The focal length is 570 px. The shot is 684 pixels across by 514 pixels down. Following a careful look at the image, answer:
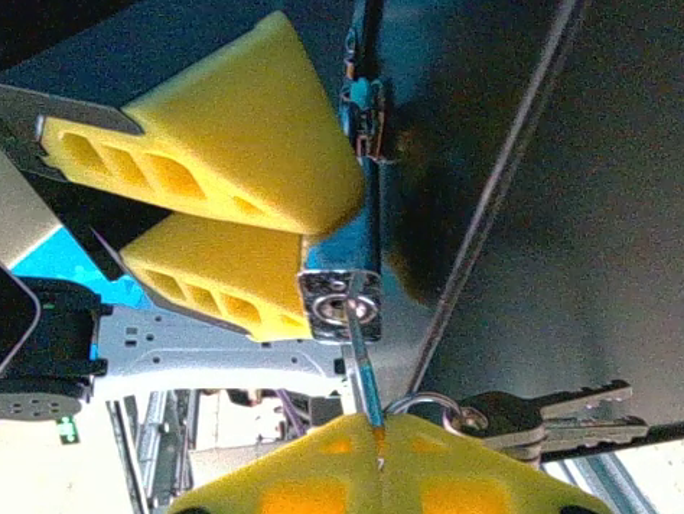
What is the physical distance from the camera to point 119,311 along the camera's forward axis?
452mm

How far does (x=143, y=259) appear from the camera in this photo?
0.142m

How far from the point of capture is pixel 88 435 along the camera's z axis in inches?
151.97

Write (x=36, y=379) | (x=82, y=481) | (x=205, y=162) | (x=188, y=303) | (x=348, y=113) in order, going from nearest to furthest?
(x=205, y=162)
(x=348, y=113)
(x=188, y=303)
(x=36, y=379)
(x=82, y=481)

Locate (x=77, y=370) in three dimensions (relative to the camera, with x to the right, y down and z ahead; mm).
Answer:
(-193, 82, 425)

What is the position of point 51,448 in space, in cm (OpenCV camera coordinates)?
(-174.8, 115.0, 352.9)

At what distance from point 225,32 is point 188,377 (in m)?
0.401

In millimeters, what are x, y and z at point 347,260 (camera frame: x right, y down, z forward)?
(1, 1, 98)

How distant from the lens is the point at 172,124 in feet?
0.309

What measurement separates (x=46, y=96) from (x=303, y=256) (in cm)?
5.4

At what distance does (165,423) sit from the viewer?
473.0cm

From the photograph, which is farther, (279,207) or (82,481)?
(82,481)

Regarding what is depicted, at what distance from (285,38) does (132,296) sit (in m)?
0.397

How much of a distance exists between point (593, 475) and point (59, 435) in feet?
12.876

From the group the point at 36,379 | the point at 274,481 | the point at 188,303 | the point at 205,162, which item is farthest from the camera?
the point at 36,379

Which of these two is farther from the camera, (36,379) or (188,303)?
(36,379)

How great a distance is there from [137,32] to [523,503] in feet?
0.342

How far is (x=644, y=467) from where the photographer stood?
315 mm

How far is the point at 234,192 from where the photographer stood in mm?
99

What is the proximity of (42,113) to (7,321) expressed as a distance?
65 millimetres

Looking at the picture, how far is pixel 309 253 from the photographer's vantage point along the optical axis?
10.0 centimetres

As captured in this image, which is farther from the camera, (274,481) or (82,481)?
(82,481)

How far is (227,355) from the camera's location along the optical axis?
1.543ft
